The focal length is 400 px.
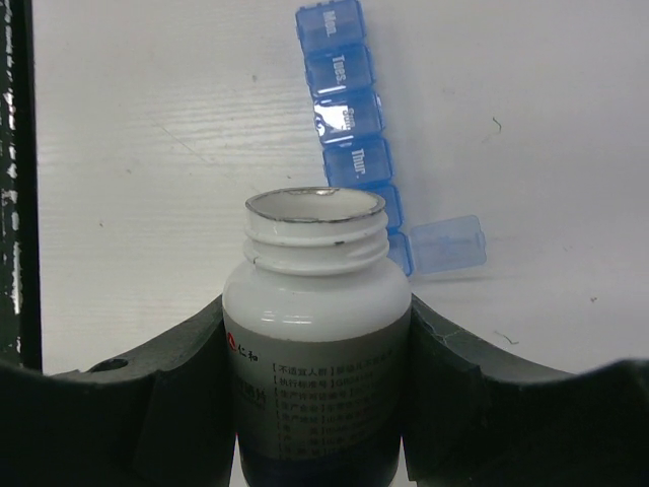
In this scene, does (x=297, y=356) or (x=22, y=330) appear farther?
(x=22, y=330)

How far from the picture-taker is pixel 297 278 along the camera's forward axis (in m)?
0.088

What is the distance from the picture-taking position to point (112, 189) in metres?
0.262

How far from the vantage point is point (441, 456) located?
8.1cm

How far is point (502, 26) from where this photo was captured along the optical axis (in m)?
0.251

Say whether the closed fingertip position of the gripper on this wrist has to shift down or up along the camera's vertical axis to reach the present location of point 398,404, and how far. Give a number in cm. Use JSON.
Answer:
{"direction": "down", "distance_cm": 2.6}

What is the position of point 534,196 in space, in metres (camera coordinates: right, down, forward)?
(0.133, -0.031, 0.249)

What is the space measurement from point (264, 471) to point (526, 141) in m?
0.241

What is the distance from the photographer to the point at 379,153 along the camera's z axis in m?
0.232

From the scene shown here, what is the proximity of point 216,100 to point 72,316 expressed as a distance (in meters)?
0.173

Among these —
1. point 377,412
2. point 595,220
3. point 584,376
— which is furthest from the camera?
point 595,220

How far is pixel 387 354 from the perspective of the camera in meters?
0.095

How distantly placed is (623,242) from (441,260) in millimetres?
123

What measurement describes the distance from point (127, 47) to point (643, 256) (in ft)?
1.183

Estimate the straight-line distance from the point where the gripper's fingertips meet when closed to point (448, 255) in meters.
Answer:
0.103

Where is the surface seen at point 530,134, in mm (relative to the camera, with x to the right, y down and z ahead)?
(131, -70, 249)

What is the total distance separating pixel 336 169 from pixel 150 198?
126mm

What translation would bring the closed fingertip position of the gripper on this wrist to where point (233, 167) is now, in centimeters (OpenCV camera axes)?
(-5.7, -6.7, 10.9)

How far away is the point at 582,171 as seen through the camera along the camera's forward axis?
24.8cm

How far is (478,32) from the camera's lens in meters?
0.252

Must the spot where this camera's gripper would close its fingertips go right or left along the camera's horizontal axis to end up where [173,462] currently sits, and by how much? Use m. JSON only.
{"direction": "left", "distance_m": 0.026}

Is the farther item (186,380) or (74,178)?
(74,178)

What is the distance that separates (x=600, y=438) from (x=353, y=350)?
0.173 feet

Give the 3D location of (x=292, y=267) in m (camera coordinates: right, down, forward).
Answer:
(-0.007, 0.005, 0.086)

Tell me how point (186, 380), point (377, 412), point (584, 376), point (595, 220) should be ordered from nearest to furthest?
point (584, 376), point (186, 380), point (377, 412), point (595, 220)

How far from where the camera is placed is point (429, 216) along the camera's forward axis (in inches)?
9.92

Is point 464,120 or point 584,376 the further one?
point 464,120
